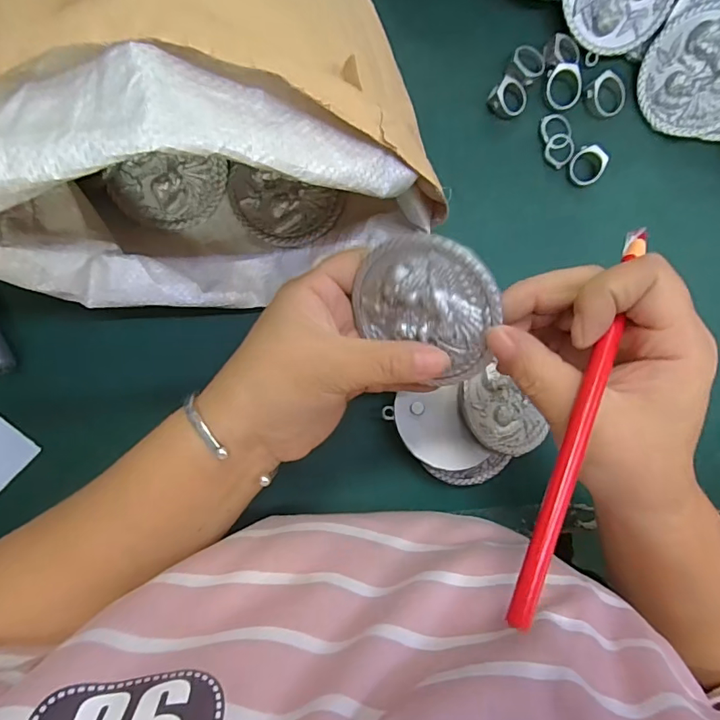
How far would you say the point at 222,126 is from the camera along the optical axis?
176mm

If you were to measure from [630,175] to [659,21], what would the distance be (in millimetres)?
97

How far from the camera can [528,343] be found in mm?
198

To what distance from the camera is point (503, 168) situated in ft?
1.10

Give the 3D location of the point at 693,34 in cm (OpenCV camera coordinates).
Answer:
(21.8, -20.9, 32.1)

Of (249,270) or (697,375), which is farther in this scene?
(249,270)

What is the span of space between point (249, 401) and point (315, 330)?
42mm

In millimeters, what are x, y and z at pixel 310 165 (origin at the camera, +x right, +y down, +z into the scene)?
(-19, -77, 201)

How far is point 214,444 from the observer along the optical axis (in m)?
0.21

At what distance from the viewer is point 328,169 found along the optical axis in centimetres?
20.7

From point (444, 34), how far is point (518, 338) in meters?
0.26

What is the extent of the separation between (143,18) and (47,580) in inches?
8.87

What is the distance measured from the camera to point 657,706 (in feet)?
0.52

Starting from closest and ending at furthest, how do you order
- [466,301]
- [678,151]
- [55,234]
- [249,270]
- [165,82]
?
1. [165,82]
2. [466,301]
3. [55,234]
4. [249,270]
5. [678,151]

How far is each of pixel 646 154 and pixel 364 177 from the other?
0.798 feet

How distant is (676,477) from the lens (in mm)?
195

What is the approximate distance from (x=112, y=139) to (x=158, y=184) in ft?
0.52

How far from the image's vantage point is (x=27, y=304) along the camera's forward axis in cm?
31.6

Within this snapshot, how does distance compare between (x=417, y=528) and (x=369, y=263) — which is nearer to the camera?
(x=369, y=263)

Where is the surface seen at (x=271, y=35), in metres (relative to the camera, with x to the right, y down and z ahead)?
(-0.035, -0.128, 0.204)

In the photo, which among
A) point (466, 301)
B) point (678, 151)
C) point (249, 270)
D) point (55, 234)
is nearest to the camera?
point (466, 301)

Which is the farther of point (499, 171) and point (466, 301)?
point (499, 171)

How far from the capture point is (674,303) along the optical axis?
17.5 cm
